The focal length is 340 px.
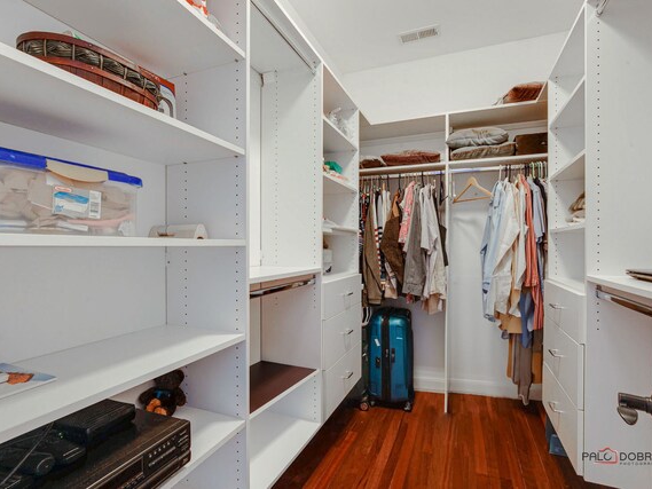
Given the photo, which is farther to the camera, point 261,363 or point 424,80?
point 424,80

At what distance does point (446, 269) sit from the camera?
2.42m

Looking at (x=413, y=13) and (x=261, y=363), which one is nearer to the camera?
(x=261, y=363)

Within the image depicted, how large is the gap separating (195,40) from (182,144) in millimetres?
307

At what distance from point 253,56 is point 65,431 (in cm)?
162

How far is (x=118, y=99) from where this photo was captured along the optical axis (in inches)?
28.0

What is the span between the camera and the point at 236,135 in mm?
1100

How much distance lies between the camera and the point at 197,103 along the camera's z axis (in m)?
1.17

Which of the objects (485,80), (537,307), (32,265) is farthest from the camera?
(485,80)

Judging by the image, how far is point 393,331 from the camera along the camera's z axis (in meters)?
2.49

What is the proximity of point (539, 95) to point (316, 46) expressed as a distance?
5.15 ft

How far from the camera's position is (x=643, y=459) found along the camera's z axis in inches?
51.5

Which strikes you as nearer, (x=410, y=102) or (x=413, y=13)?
(x=413, y=13)

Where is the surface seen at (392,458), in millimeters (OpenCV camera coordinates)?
(365, 1178, 1862)

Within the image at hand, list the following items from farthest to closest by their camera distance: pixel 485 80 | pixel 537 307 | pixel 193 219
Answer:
pixel 485 80, pixel 537 307, pixel 193 219

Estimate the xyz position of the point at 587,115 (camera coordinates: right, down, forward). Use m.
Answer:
(1.07, -0.53, 1.39)

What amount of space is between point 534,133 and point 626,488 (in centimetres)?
206

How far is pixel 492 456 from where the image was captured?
6.17 ft

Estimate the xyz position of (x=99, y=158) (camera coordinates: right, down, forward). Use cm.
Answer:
(-68, -26, 101)

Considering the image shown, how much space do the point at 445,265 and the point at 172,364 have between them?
1.99 m

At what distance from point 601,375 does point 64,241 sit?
1806mm

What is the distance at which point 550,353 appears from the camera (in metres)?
1.83

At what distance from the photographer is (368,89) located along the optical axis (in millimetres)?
2954
